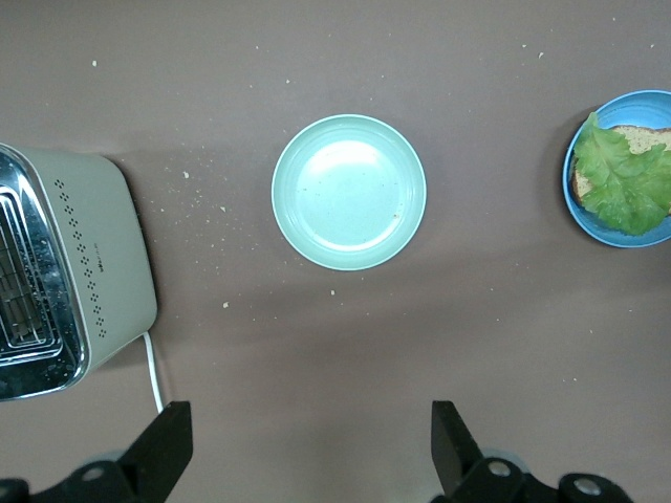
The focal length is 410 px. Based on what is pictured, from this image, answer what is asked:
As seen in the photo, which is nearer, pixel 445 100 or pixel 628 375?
pixel 445 100

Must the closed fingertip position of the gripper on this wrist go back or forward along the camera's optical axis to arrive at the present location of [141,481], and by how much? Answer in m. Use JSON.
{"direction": "back", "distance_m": 0.051}

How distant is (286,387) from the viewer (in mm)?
592

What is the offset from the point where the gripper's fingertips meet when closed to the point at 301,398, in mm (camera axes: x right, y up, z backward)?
(-45, -147, -432)

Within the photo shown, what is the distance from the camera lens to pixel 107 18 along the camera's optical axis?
1.649 ft

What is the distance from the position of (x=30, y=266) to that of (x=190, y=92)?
0.28 meters

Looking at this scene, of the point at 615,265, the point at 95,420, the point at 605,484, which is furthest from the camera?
the point at 95,420

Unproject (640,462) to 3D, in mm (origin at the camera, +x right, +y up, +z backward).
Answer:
(459, -315, -615)

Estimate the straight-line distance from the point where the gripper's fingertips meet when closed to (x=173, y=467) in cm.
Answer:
5.5

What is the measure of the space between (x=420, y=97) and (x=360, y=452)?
0.51m

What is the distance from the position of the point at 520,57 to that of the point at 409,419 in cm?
52.0

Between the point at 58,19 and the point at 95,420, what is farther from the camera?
the point at 95,420

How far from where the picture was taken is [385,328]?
57.6 cm

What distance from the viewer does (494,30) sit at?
50.7cm

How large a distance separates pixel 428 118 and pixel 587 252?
28.9cm

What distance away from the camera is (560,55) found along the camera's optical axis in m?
0.51

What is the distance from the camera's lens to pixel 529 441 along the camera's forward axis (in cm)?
60.9

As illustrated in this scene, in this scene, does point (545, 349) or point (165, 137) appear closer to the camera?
point (165, 137)

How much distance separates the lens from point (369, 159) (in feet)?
1.73

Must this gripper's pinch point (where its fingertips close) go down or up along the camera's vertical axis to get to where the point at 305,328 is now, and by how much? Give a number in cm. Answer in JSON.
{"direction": "down", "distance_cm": 4.0}

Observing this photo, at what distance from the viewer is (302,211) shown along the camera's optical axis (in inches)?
21.32

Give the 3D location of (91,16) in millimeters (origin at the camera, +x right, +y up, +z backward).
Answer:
(-308, 299, -502)

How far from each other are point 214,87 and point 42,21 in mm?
224

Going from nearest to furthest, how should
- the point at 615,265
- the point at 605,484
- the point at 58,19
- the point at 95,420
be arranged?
1. the point at 605,484
2. the point at 58,19
3. the point at 615,265
4. the point at 95,420

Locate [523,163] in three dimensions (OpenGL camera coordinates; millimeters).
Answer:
(246, 122, -538)

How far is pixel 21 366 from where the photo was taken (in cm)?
39.4

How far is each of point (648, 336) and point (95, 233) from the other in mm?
737
